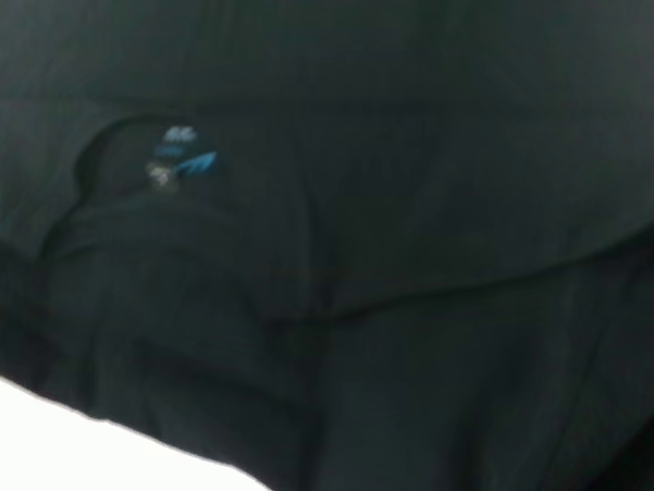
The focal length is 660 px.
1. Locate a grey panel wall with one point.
I can't spot any grey panel wall.
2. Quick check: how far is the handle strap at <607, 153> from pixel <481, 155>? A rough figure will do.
No handle strap in view, so I can't say.
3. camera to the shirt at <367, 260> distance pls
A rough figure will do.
The shirt at <367, 260> has a depth from the camera of 28 cm.
